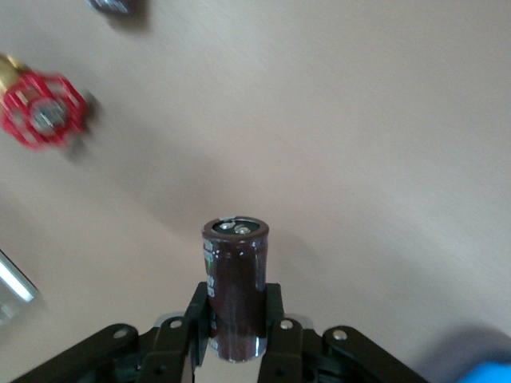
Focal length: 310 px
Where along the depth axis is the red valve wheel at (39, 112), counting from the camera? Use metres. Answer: It's 0.186 metres away.
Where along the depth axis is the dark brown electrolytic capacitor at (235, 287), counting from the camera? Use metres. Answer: It's 0.133 metres away.
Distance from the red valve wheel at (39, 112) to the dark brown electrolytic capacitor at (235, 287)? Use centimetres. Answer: About 16.2 centimetres.
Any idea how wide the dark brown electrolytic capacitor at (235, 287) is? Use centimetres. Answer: 2.6 centimetres or so.
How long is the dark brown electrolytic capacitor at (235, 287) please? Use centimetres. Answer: Roughly 6.7 centimetres.
